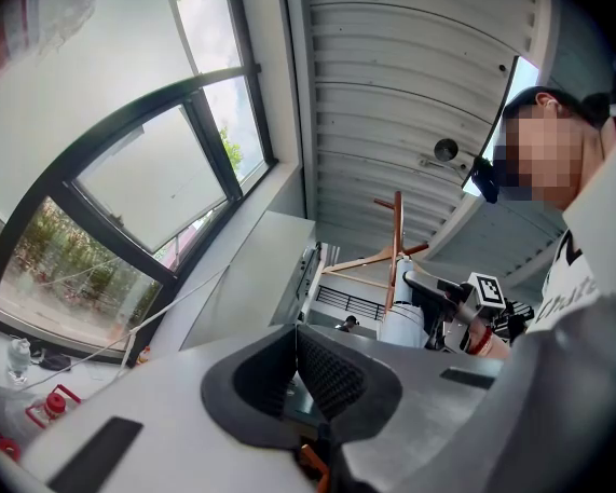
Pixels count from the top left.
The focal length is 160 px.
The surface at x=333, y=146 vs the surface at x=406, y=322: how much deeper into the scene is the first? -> My estimate is 149 cm.
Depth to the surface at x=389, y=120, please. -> About 127 cm from the camera.
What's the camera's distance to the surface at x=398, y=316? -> It's roughly 23 cm from the lens.
